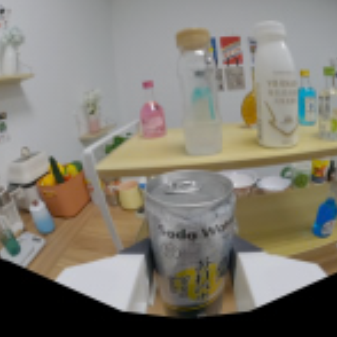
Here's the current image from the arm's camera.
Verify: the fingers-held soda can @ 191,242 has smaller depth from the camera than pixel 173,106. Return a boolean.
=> true
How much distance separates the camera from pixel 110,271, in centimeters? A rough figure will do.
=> It's 8 cm away.
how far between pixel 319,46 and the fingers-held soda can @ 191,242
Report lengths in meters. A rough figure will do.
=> I get 2.48 m.
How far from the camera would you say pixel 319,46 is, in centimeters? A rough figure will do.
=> Maybe 140 cm.
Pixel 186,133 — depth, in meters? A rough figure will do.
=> Close to 0.22 m.
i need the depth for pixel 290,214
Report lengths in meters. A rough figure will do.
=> Looks like 0.33 m.
